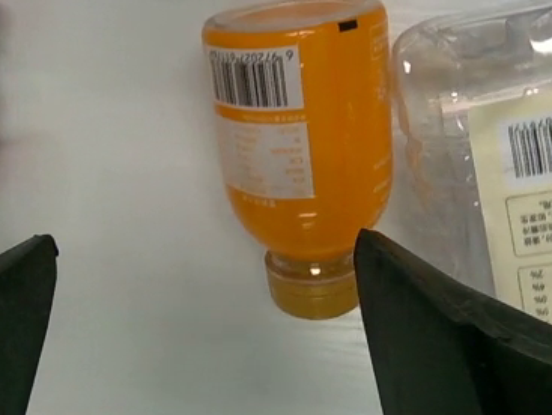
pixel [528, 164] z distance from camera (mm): 167
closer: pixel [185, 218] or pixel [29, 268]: pixel [29, 268]
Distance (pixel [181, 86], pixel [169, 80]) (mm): 6
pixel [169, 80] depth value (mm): 255
